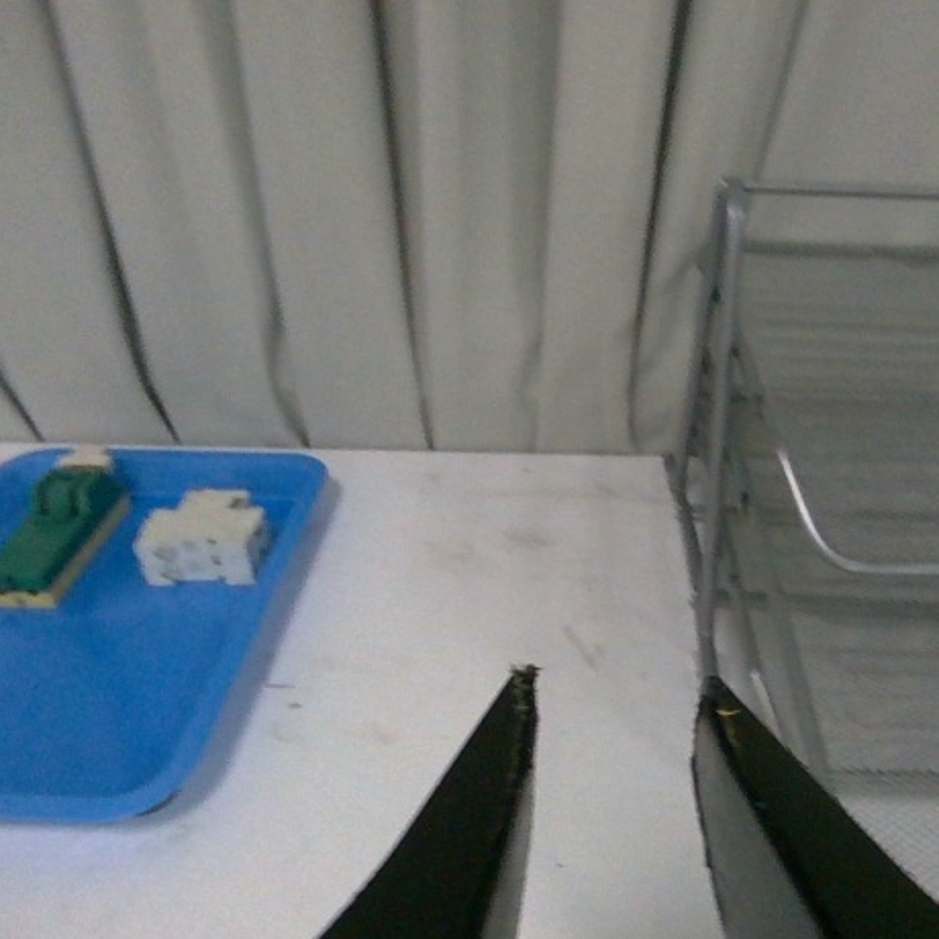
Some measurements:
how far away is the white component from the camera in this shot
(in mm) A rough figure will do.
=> 548 millimetres
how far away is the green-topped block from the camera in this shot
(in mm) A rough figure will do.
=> 570 millimetres
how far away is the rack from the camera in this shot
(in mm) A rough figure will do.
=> 461 millimetres
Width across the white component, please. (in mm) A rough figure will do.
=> 85 millimetres
